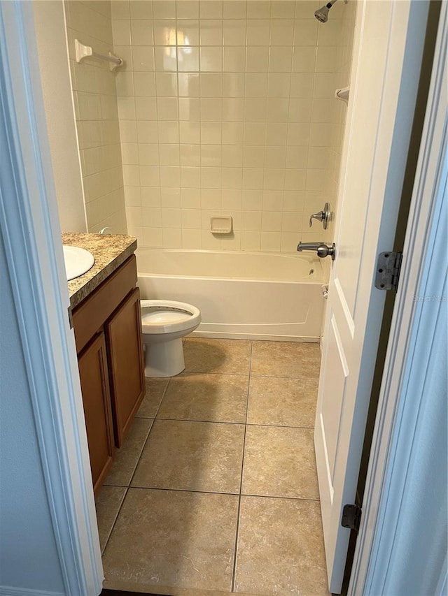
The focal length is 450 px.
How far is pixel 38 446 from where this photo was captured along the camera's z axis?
3.71 ft

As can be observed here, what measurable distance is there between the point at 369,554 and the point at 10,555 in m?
0.98

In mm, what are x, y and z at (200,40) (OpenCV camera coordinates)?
(-156, -1718, 3014)

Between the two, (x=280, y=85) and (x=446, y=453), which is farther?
(x=280, y=85)

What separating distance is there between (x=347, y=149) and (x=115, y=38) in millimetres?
2319

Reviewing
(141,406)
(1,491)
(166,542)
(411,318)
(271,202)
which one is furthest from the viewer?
(271,202)

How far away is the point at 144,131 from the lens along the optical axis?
3256mm

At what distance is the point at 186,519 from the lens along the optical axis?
5.49 ft

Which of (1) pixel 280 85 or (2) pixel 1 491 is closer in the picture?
(2) pixel 1 491

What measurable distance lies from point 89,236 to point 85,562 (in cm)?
131

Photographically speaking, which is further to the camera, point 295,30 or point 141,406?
point 295,30

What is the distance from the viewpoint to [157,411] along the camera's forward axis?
2299 mm

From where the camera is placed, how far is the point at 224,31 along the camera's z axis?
298 centimetres

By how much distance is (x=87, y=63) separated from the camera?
2637 millimetres

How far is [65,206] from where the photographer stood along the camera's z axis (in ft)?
7.84

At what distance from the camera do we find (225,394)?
2447 millimetres

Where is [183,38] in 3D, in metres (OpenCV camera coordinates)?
(-0.27, -1.73, 3.02)

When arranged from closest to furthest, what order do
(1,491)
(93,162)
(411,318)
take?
(411,318)
(1,491)
(93,162)

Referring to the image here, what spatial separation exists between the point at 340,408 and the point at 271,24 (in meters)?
2.63

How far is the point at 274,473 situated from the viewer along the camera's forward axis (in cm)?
190

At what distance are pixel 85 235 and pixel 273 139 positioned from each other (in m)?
1.70

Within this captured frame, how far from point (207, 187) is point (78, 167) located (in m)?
1.05

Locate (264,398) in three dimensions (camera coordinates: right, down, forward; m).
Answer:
(0.21, 0.54, 2.41)
